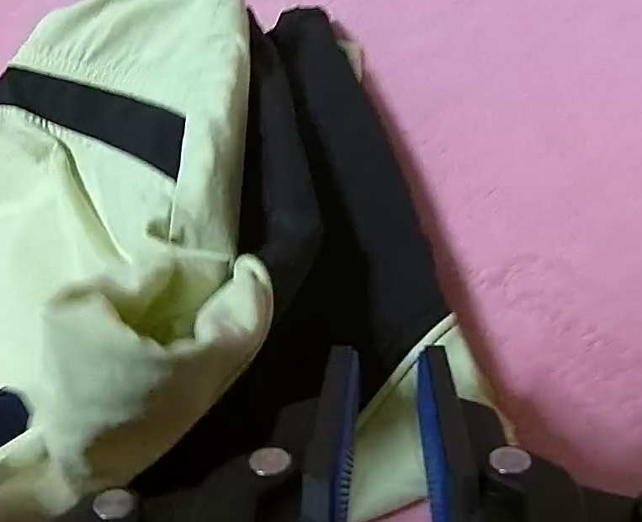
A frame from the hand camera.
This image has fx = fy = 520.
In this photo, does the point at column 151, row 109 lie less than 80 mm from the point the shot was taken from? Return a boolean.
false

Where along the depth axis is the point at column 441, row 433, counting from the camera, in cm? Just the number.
8.5

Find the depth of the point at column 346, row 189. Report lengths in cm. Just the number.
19.3

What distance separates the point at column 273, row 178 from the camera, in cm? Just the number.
17.8

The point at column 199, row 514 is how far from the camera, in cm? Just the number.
6.8

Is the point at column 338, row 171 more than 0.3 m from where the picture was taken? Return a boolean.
false

